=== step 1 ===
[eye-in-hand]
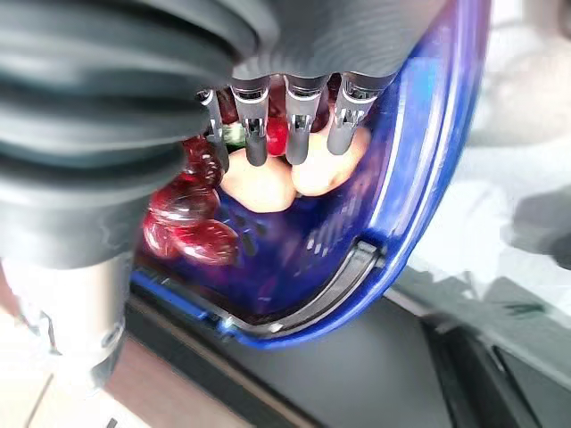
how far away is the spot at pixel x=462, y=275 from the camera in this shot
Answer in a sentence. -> The scene depth at the spot at pixel x=462, y=275 is 55.0 centimeters.
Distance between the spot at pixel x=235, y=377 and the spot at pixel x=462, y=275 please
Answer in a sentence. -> The Euclidean distance from the spot at pixel x=235, y=377 to the spot at pixel x=462, y=275 measures 49.3 centimeters.
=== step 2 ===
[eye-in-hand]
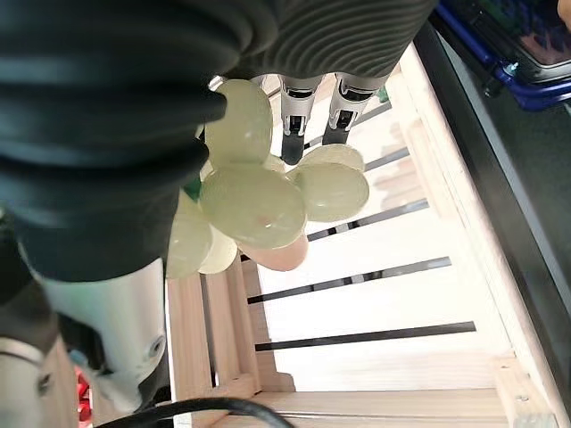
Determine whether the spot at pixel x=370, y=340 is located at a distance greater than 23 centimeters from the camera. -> yes
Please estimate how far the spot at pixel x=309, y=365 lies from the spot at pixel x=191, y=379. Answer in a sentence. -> From the spot at pixel x=309, y=365 to the spot at pixel x=191, y=379 it is 16.3 centimeters.
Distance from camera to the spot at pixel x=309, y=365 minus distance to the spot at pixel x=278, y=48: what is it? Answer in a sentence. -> In this image, the spot at pixel x=309, y=365 is behind the spot at pixel x=278, y=48 by roughly 32.7 centimeters.
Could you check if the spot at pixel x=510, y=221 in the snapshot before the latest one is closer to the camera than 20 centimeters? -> no
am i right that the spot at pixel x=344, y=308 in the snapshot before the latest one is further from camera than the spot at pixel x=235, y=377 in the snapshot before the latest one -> no
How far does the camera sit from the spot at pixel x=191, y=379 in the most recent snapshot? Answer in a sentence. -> The camera sees the spot at pixel x=191, y=379 in the most recent snapshot at a depth of 36.2 centimeters.
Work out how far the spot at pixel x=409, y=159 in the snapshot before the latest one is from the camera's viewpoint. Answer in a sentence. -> The range from the camera to the spot at pixel x=409, y=159 in the snapshot before the latest one is 14.2 centimeters.
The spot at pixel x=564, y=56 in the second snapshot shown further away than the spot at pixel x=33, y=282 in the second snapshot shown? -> yes
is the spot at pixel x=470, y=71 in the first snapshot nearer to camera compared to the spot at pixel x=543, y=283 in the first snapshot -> yes
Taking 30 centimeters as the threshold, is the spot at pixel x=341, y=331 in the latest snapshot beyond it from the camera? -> yes
